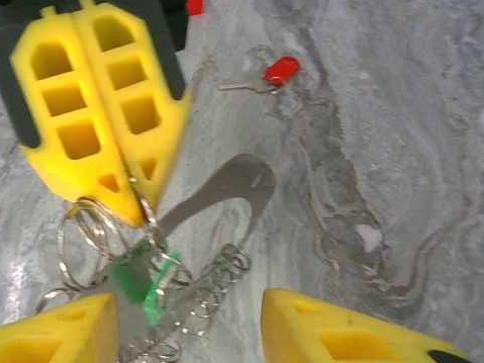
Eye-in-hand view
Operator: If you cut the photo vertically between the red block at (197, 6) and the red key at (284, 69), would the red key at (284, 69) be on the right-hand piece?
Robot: yes
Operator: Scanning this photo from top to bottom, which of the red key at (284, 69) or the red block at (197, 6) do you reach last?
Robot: the red key
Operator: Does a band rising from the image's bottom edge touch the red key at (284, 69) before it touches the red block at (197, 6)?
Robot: yes
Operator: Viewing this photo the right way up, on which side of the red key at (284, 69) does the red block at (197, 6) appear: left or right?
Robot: left
